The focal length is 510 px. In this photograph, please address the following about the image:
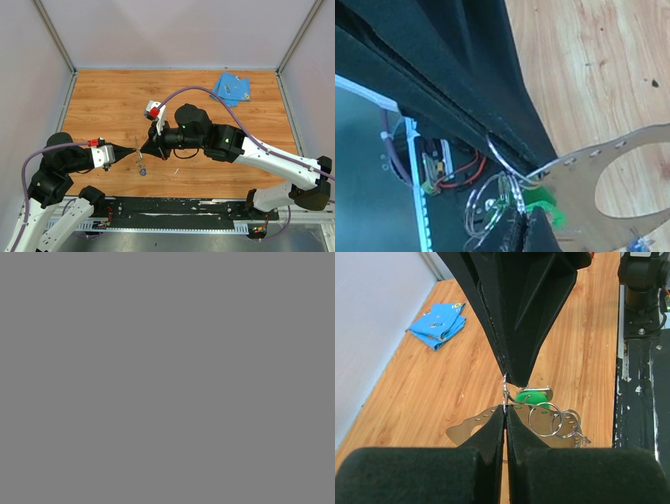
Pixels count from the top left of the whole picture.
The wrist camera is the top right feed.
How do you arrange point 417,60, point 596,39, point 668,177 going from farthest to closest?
point 596,39, point 668,177, point 417,60

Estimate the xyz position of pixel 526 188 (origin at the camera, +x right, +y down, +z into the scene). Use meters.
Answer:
(0.008, 0.019, 0.159)

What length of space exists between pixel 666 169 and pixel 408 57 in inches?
14.47

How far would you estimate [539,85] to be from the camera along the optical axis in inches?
21.14

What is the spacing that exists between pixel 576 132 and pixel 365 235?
9.54 inches

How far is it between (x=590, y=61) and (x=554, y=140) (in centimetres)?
9.1

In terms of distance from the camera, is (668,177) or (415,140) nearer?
(668,177)

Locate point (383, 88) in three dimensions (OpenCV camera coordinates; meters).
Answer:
(-0.033, -0.010, 0.147)

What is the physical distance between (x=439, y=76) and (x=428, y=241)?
39.3 centimetres

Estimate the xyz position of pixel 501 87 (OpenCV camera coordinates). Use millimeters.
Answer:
(0, -12, 161)

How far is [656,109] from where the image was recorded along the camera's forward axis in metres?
0.48

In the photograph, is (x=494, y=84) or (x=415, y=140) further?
(x=415, y=140)

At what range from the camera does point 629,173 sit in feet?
1.54

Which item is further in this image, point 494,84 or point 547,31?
point 547,31

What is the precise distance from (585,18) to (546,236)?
46.1cm

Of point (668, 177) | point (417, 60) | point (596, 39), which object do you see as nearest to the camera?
point (417, 60)

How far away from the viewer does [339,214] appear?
0.56 meters

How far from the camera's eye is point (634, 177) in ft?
1.53

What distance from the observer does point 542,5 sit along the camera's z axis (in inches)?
22.53

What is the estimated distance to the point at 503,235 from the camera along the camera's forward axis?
0.377 feet

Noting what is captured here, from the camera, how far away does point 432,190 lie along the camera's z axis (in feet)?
1.73

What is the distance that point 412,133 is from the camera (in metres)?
0.57

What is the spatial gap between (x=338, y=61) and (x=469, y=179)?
381 millimetres
